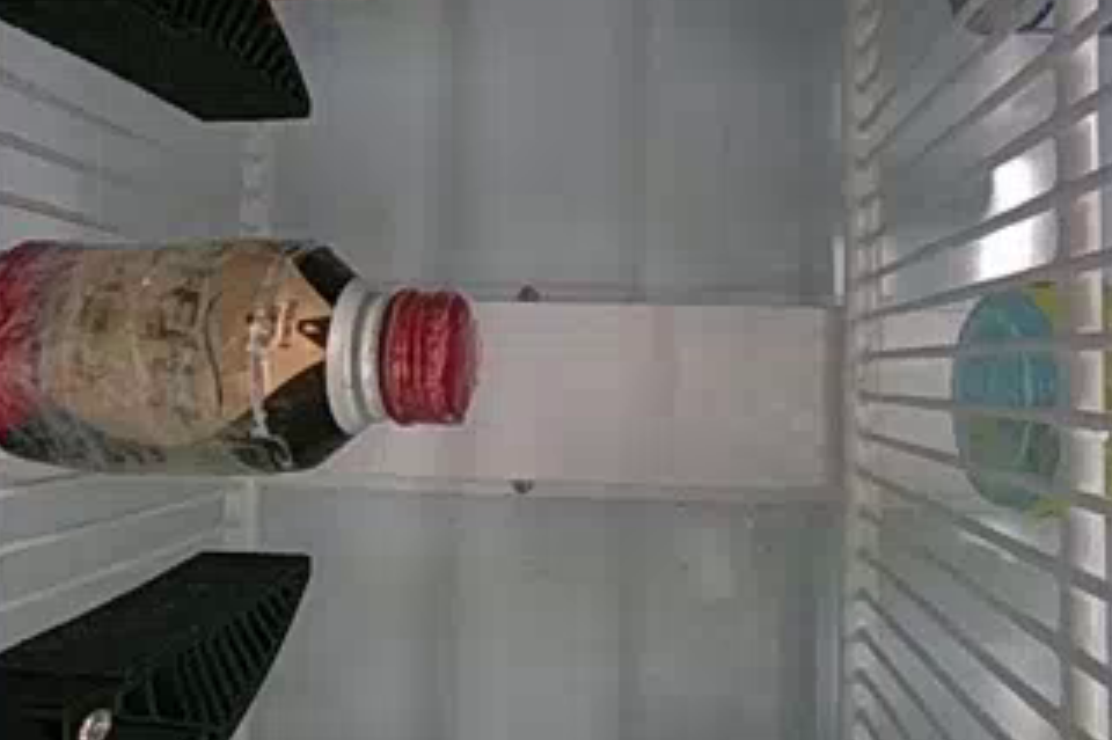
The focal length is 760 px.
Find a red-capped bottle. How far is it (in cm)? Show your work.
Pixel: (189, 359)
Edge pixels: (218, 244), (218, 470)
Span in the image = 470 - 244 = 226 px
Physical span ≈ 6.0 cm
Depth = focal length · physical span / span in the image = 760 · 6.0 / 226 = 20.2 cm
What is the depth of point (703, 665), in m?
0.359
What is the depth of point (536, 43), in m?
0.370
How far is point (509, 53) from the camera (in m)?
0.371
